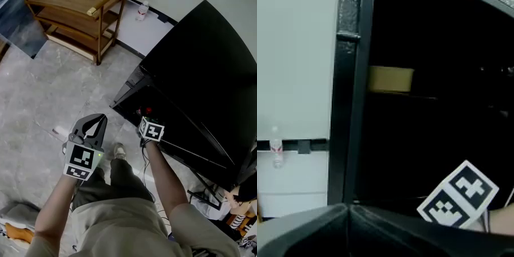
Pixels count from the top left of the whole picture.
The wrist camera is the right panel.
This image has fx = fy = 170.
Along the viewing direction, how far away is the spot at pixel (270, 67)?
712 millimetres
If you measured straight from the spot at pixel (257, 205) to the spot at pixel (294, 134) with a ruler, what would you get?
452 millimetres
Can you tell how far the spot at pixel (310, 92) is from the camera?
845 millimetres
The spot at pixel (315, 61) to the spot at pixel (310, 92), how far?
167 millimetres
